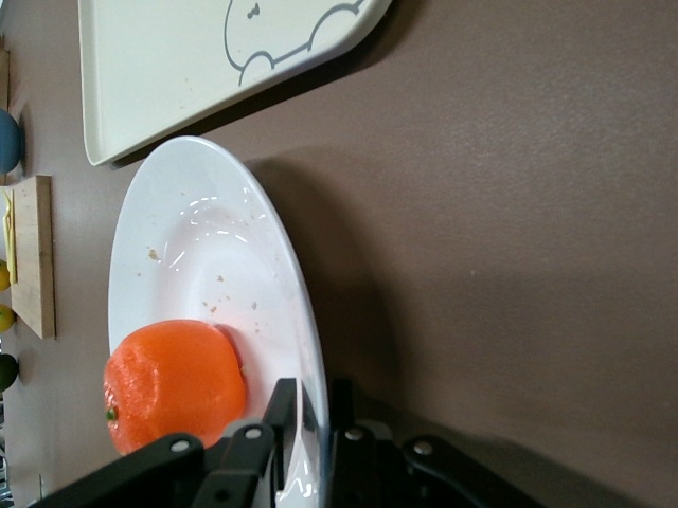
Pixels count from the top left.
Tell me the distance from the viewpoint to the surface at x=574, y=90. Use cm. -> 10.6 centimetres.
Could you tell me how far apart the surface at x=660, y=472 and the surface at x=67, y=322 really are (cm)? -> Roughly 62.2 centimetres.
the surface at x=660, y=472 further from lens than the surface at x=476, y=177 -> no
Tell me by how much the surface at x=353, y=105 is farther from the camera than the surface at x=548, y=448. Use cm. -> Approximately 4.7 centimetres.
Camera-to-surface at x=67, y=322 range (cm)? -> It's 53.7 centimetres away.
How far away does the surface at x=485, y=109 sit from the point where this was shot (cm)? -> 12.3 centimetres.
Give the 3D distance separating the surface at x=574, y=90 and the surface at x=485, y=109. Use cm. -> Looks like 2.4 centimetres.
